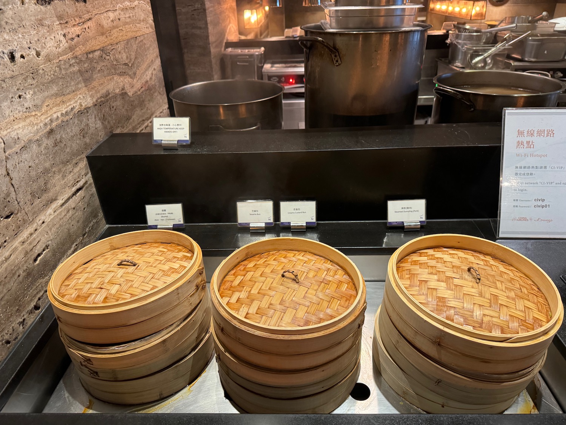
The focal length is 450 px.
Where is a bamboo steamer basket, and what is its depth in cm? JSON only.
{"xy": [468, 346], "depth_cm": 84.2}
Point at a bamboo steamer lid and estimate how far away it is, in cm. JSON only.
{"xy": [475, 287], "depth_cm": 93.1}
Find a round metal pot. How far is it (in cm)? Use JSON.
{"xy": [362, 75], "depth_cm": 141.6}
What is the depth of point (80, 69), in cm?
135.3
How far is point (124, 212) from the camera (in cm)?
146.9
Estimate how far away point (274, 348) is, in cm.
85.0
